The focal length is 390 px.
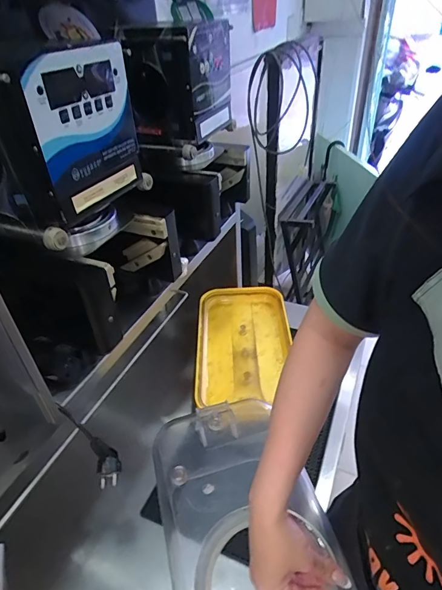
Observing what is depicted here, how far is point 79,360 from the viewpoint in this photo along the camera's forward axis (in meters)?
0.622

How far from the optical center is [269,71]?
1.300 metres

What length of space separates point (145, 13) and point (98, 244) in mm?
547

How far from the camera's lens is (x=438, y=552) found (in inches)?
8.24

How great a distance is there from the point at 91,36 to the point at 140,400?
72.6cm

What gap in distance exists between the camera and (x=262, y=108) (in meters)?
1.393

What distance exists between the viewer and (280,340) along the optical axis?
3.416 feet

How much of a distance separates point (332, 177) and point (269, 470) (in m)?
1.924

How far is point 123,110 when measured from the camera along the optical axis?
555mm

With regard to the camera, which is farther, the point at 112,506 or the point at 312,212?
the point at 312,212

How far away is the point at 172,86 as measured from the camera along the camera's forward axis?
0.695 m

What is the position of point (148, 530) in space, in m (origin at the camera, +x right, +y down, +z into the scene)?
(-0.136, 0.443, 0.725)

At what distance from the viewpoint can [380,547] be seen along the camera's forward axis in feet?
0.914

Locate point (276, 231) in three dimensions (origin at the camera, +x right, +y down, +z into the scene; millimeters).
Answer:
(241, -275, 1673)

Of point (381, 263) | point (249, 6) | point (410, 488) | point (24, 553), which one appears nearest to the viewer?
point (410, 488)

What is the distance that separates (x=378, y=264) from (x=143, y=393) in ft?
2.444

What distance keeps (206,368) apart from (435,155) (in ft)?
2.551

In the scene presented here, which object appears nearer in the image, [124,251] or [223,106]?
[124,251]

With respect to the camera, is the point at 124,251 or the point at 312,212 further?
the point at 312,212

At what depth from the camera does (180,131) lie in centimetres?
73.0

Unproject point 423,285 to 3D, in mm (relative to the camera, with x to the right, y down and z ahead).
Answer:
(129, -6, 246)

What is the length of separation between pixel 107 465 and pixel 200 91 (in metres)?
0.673

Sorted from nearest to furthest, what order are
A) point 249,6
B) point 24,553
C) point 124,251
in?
point 124,251 < point 24,553 < point 249,6
